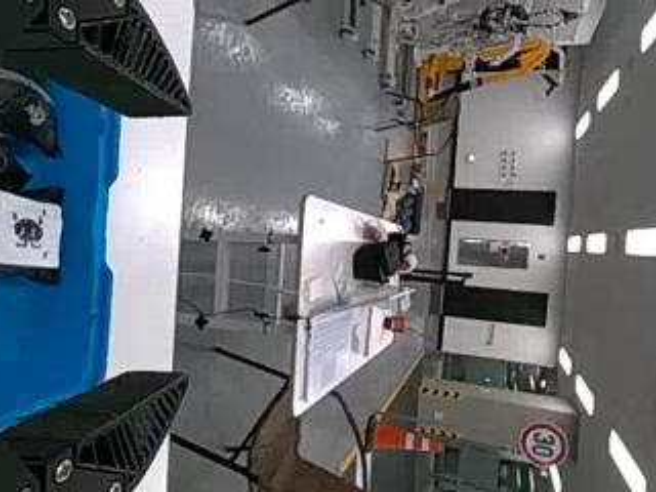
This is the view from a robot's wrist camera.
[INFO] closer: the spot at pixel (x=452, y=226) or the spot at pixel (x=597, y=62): spot at pixel (x=597, y=62)
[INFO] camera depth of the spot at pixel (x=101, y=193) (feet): 1.4
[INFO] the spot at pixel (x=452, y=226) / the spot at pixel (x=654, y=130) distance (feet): 15.6
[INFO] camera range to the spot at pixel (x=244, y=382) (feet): 7.6
